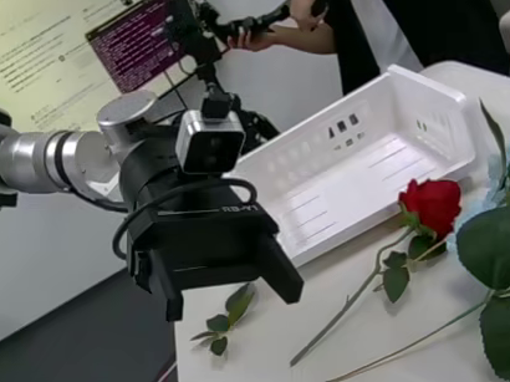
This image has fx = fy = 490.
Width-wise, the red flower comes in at 3in.
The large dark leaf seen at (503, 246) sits 19in from the camera.
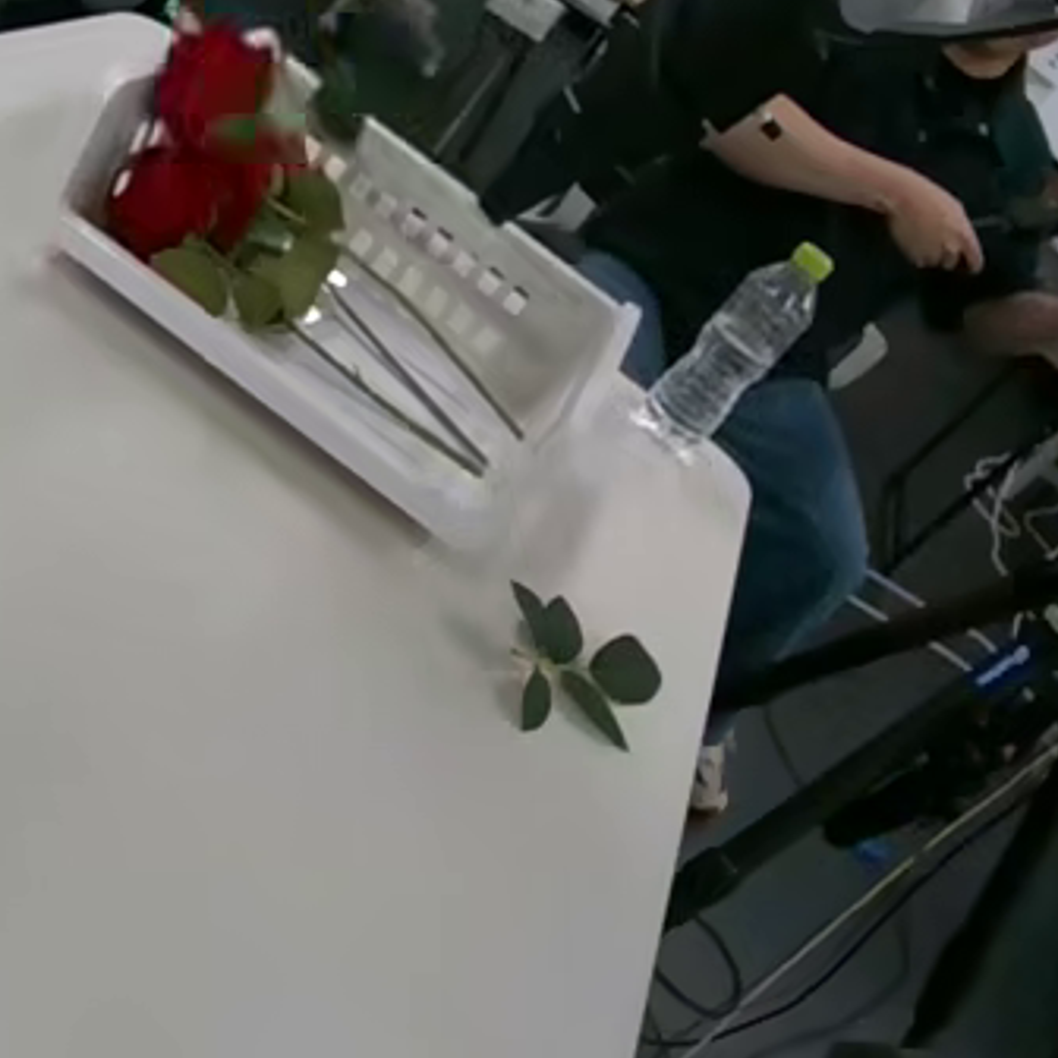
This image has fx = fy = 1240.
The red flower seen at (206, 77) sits 30in from the camera.
